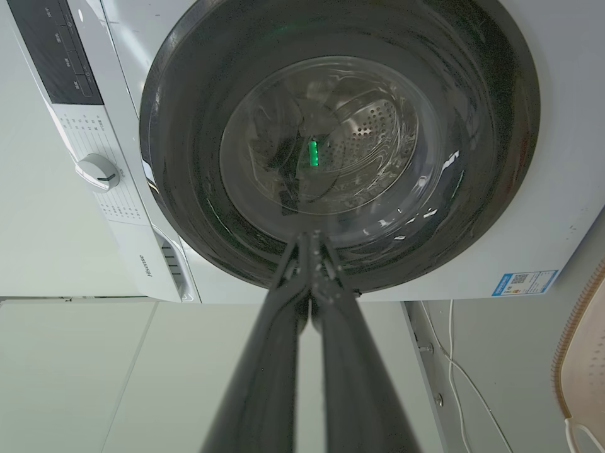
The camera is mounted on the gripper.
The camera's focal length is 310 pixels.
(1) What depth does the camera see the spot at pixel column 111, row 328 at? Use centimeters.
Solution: Approx. 131.8 centimeters.
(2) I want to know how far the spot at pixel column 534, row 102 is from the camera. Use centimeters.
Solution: Approx. 34.9 centimeters.
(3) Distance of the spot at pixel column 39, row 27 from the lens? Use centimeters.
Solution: Approx. 35.8 centimeters.
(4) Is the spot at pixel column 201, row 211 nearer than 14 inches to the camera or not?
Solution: No.
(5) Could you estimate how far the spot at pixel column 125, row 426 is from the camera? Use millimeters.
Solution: Approx. 1029 millimeters.
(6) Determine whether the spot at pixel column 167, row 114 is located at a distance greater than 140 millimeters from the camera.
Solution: Yes.
